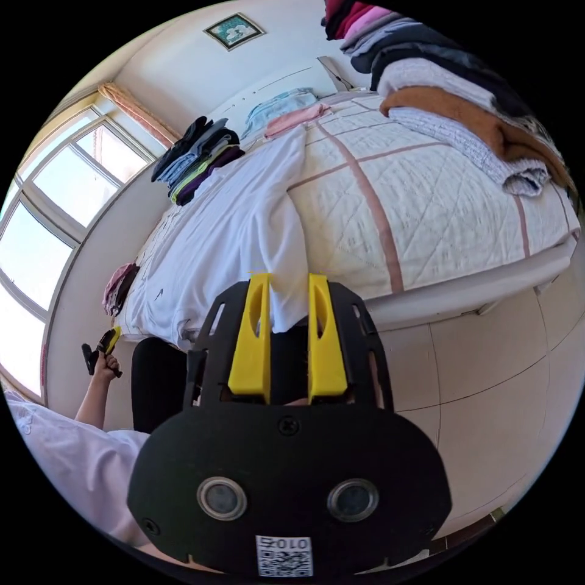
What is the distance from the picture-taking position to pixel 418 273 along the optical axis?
131 millimetres

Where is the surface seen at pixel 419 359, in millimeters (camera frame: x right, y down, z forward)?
(438, 210, 467)

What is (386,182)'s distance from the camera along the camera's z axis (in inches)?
5.28

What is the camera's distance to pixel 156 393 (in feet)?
1.047

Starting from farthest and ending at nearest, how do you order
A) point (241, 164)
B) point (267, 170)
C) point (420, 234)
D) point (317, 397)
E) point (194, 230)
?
point (241, 164) > point (194, 230) > point (267, 170) > point (420, 234) > point (317, 397)

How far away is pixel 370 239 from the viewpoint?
0.461ft

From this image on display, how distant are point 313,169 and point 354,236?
0.142 meters

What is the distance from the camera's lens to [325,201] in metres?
0.167

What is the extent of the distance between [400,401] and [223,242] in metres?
0.665

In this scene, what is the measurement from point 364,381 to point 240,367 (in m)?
0.051

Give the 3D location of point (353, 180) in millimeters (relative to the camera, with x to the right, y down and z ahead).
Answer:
(69, -132, 157)

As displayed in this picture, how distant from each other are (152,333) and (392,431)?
0.571 meters

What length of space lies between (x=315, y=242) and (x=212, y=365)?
0.463ft

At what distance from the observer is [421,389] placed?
1.385 ft

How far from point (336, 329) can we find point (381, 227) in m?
0.112

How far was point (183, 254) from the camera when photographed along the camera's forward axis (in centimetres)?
30.1

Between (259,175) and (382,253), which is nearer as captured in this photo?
(382,253)

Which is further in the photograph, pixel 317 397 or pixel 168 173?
pixel 168 173

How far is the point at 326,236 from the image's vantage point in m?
0.159

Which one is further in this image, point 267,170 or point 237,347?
point 267,170

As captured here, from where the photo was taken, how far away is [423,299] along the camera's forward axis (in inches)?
6.07

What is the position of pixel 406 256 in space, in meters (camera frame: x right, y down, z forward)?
(0.103, -0.038, 0.131)

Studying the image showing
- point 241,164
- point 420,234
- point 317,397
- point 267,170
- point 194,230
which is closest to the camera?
point 317,397
